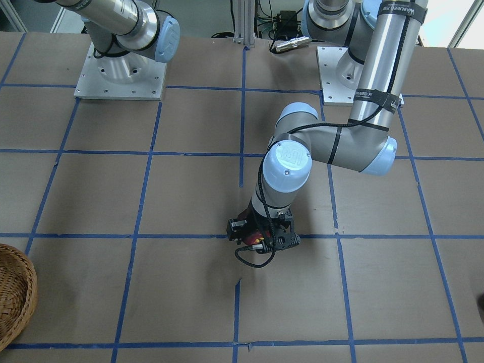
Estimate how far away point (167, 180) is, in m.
0.925
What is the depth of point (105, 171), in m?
0.924
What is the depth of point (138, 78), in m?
1.072
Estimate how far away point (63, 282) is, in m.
0.777
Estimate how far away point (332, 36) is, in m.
0.970
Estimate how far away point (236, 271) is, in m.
0.809
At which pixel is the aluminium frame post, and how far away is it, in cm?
(244, 9), 108.6 cm
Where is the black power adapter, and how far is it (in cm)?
(286, 23), 223.2 cm
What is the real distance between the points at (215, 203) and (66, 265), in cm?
36.4
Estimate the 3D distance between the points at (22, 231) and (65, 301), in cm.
21.3
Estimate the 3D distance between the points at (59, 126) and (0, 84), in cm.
26.4
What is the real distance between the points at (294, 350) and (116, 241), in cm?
47.5
